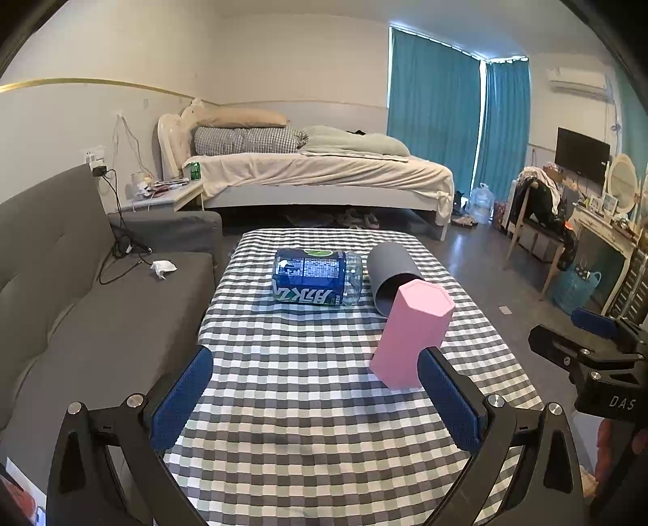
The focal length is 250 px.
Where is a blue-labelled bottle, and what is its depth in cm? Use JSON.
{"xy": [316, 281], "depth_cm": 29.4}
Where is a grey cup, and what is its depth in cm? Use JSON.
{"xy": [391, 275], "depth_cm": 28.1}
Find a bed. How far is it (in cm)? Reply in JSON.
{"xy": [316, 178], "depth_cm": 154.8}
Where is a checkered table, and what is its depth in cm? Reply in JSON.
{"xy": [308, 389], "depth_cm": 22.0}
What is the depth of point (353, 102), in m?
2.52
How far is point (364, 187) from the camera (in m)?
1.58
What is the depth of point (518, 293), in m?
1.23
